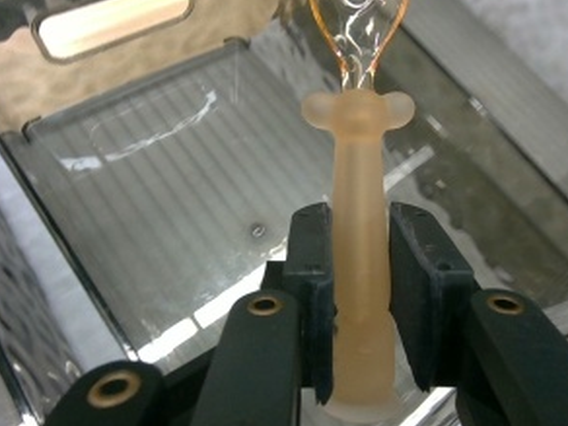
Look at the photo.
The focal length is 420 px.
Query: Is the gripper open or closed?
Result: The gripper is closed around a translucent amber handle.
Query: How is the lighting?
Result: The scene is well lit, with bright reflections on the shiny clear surfaces.
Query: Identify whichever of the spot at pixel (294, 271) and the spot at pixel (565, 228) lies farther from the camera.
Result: The spot at pixel (565, 228).
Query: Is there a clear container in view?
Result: Yes, a clear plastic-looking one.
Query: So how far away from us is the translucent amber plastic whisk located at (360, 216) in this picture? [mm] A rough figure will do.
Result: 81 millimeters.
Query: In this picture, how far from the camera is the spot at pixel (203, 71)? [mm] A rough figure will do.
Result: 280 millimeters.
